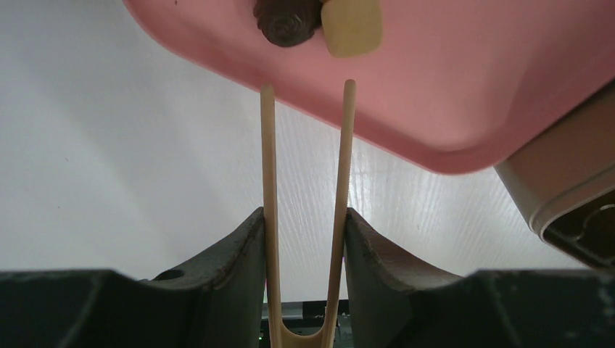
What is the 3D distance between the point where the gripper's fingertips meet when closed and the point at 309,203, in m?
0.090

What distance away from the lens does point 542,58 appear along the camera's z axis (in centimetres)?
15.5

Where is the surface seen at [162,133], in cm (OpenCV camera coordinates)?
(-9.1, -2.6, 19.3)

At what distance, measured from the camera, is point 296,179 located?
0.724 ft

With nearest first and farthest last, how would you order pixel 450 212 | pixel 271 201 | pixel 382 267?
1. pixel 382 267
2. pixel 271 201
3. pixel 450 212

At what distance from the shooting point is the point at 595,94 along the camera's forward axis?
0.158 meters

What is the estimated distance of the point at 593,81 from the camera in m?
0.154

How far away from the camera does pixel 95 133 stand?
0.635 ft

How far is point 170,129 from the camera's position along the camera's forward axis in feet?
0.626

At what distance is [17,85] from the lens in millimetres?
170

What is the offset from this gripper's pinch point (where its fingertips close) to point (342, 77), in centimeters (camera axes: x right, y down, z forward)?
(1.9, -6.9, 1.5)

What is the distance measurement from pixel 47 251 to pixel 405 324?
361mm

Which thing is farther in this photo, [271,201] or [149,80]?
[149,80]

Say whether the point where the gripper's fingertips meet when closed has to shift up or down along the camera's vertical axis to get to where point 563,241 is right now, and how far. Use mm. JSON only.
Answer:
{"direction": "down", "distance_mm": 21}

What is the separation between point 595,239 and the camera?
0.187 metres

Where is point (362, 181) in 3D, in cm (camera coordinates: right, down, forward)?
(3.8, 0.5, 22.1)

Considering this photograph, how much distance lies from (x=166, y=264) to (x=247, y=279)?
0.854 feet

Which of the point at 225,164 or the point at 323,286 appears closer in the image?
the point at 225,164

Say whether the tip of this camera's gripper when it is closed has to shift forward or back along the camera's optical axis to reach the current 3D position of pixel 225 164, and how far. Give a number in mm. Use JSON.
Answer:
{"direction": "forward", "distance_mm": 62}

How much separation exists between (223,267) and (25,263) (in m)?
0.359

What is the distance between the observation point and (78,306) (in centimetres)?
3.2

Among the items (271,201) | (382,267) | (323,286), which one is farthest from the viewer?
(323,286)

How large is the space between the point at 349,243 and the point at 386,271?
39 mm

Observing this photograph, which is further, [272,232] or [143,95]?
[143,95]

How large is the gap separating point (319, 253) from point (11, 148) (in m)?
0.241

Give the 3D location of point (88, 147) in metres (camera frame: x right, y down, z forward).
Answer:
(-0.144, -0.018, 0.201)

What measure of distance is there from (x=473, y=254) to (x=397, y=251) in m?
0.243
